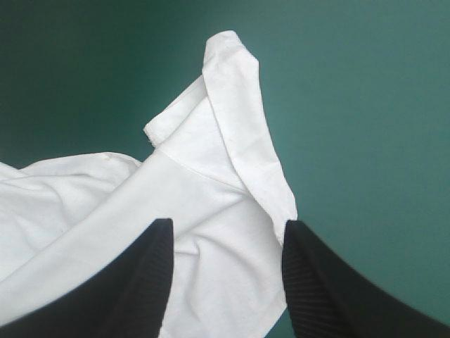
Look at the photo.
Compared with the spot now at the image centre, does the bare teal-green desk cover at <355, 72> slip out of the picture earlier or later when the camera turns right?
Later.
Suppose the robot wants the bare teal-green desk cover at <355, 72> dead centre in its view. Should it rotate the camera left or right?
Right.
